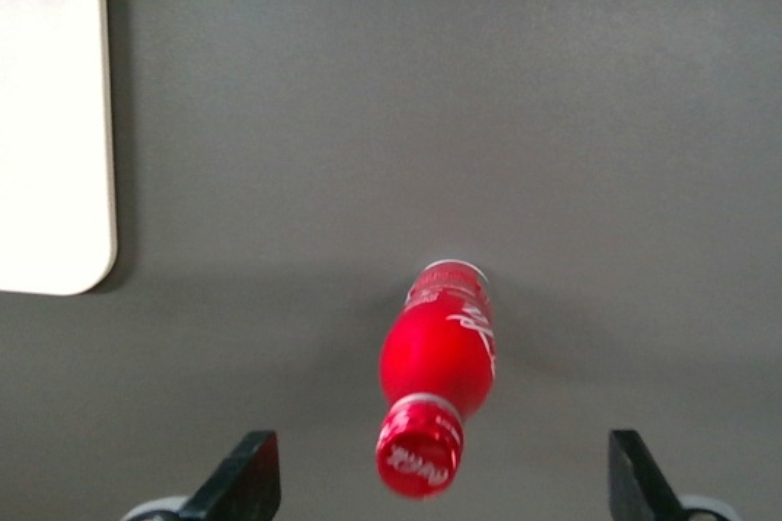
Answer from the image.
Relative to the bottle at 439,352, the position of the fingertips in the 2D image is lower.
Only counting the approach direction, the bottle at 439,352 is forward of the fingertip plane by 0.057 meters.
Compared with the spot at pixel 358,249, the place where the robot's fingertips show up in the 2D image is lower.
